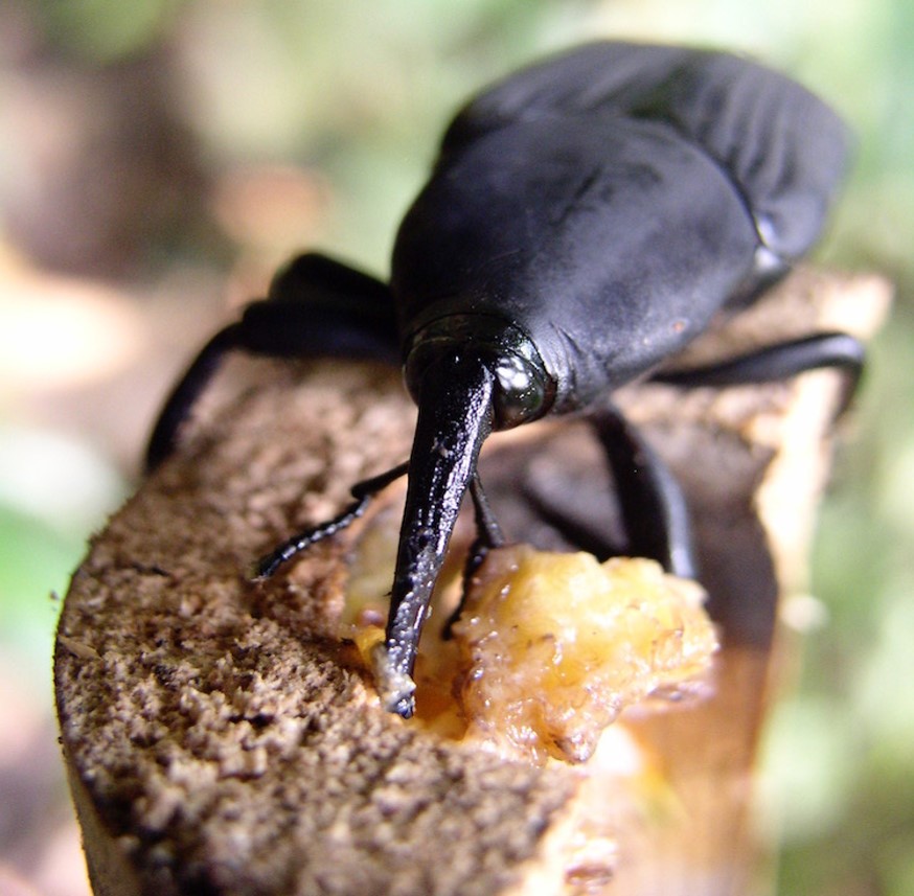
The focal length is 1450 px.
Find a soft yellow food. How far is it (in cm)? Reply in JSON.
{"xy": [545, 645], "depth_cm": 4.0}
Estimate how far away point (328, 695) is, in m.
0.04
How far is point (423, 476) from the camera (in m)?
0.04
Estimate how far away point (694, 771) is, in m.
0.05
